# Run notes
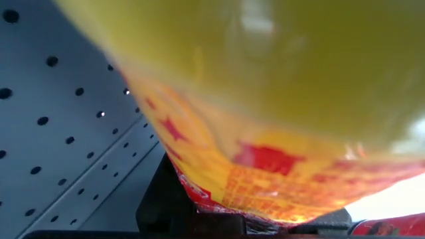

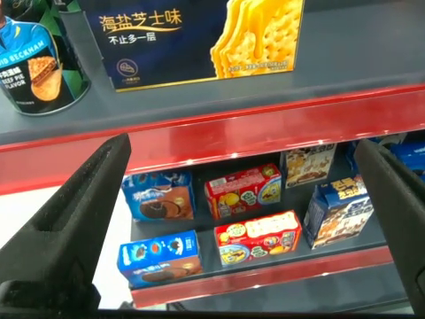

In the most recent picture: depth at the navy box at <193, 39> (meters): 0.224
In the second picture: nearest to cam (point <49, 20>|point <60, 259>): point <60, 259>
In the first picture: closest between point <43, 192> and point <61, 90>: point <61, 90>
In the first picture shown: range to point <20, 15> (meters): 0.087
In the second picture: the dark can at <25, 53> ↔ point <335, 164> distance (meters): 0.636
